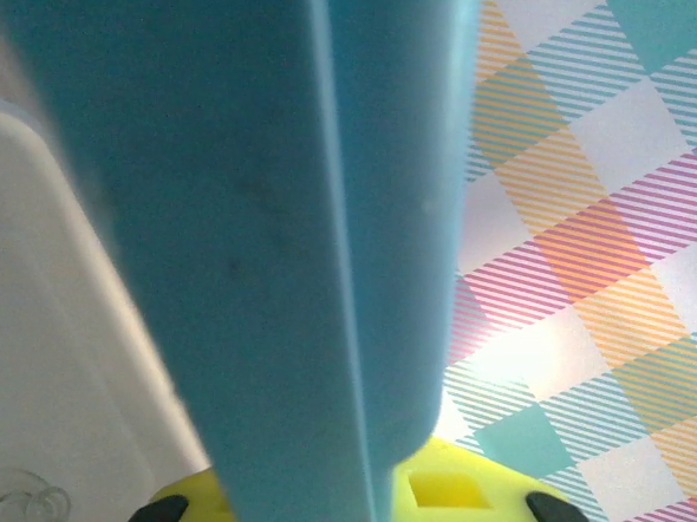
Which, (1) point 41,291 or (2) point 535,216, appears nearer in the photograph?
(1) point 41,291

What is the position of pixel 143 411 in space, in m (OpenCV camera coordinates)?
(-0.143, 0.105, 0.318)

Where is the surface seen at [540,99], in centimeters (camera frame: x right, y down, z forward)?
(20.4, -17.2, 49.5)

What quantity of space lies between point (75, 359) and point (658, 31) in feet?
1.995

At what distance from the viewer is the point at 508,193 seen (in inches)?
20.34

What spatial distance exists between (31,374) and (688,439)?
65.8 centimetres

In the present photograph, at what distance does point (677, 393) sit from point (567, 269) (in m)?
0.183

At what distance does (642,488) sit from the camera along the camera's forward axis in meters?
0.532

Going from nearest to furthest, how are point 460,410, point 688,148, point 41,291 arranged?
point 41,291 < point 688,148 < point 460,410

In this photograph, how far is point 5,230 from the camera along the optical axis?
0.345 metres

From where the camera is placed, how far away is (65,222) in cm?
35.3

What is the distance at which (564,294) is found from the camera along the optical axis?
51.9cm

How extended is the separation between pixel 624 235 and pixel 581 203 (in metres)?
0.056

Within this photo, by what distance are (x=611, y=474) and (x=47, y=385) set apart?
1.945ft

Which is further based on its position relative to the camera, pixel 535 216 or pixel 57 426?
pixel 535 216

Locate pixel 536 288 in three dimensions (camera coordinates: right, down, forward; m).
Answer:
(0.213, 0.031, 0.525)

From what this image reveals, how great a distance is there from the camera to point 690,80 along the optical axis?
1.526 ft

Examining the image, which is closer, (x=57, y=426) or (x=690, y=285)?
(x=57, y=426)

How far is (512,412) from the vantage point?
1.807ft

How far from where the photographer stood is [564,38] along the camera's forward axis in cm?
48.2

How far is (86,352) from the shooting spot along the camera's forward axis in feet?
1.098

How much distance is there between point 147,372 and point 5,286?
152 mm

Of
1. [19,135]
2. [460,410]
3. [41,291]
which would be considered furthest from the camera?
[460,410]
